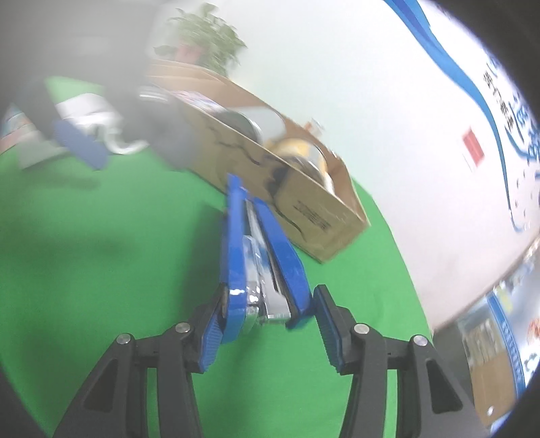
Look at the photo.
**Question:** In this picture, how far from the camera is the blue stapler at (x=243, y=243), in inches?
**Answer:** 5.1 inches

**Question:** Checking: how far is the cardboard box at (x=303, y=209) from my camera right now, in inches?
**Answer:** 8.8 inches

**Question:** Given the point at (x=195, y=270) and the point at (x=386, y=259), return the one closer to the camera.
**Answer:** the point at (x=195, y=270)

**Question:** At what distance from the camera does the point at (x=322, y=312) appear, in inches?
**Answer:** 3.7 inches

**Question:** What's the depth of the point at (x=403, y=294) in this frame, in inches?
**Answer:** 14.8 inches

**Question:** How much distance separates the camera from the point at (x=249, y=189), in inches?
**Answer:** 8.8 inches

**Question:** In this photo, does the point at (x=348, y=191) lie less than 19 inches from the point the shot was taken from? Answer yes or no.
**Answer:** yes

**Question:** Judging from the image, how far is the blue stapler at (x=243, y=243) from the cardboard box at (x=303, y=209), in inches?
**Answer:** 4.4 inches

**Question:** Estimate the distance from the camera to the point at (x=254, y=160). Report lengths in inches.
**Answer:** 8.0 inches

